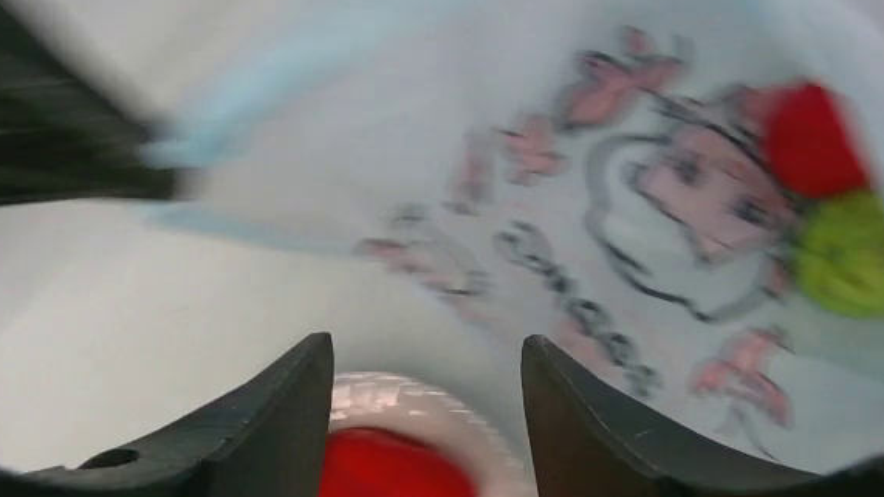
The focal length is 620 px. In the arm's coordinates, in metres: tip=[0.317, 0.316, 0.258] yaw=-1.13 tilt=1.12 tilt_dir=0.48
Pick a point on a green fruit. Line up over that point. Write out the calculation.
Green fruit: at (855, 257)
Spot straight below the gripper: (462, 393)
Gap right in the image: about 0.213 m
Gap up in the image: about 0.064 m
Image right, in the arm's axes = (cos(yaw), sin(yaw)) = (cos(-1.13), sin(-1.13)) = (0.427, -0.904)
Image up, in the arm's axes = (-sin(yaw), cos(yaw)) = (0.904, 0.427)
Move = gap right * image right + gap up * image up = 0.213 * (0.427, -0.904) + 0.064 * (0.904, 0.427) = (0.149, -0.165) m
New position = tip + move = (0.317, 0.316) + (0.149, -0.165) = (0.466, 0.151) m
Distance to move = sqrt(0.149^2 + (-0.165)^2) = 0.222 m
Already lined up (within 0.02 m)? 0.222 >= 0.02, so no
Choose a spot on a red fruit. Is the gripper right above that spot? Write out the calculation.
Red fruit: at (812, 133)
Spot straight below the gripper: (462, 393)
Gap right in the image: about 0.207 m
Gap up in the image: about 0.140 m
Image right, in the arm's axes = (cos(yaw), sin(yaw)) = (cos(-1.13), sin(-1.13)) = (0.427, -0.904)
Image up, in the arm's axes = (-sin(yaw), cos(yaw)) = (0.904, 0.427)
Move = gap right * image right + gap up * image up = 0.207 * (0.427, -0.904) + 0.140 * (0.904, 0.427) = (0.215, -0.127) m
New position = tip + move = (0.317, 0.316) + (0.215, -0.127) = (0.532, 0.189) m
Distance to move = sqrt(0.215^2 + (-0.127)^2) = 0.250 m
Lined up (within 0.02 m)? 0.250 >= 0.02, so no
